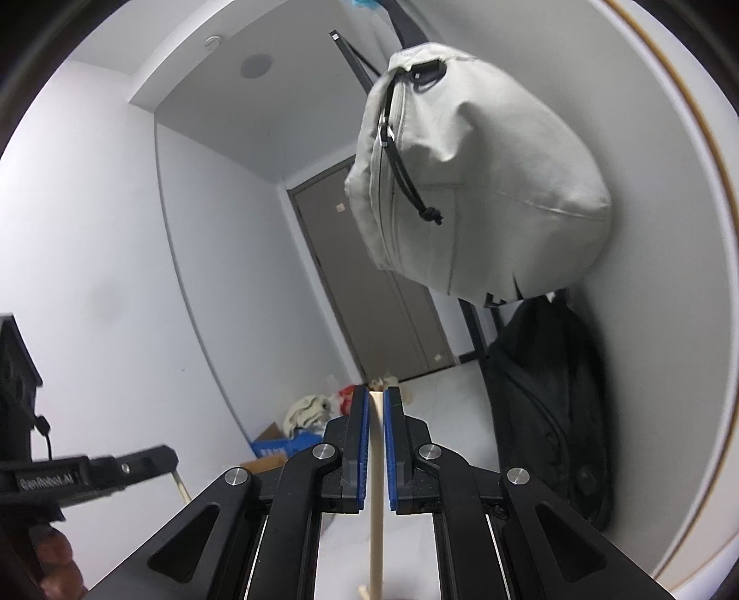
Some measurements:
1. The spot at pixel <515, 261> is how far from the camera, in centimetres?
About 21.1 centimetres.
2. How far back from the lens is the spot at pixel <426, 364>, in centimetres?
I'd estimate 245.8 centimetres.
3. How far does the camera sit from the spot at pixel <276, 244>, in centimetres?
The spot at pixel <276, 244> sits about 214.1 centimetres away.
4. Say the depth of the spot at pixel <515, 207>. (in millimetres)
178 millimetres, roughly.
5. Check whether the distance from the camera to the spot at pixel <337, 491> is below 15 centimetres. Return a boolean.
True
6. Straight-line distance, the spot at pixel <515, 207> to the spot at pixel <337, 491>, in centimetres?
They're about 20.3 centimetres apart.
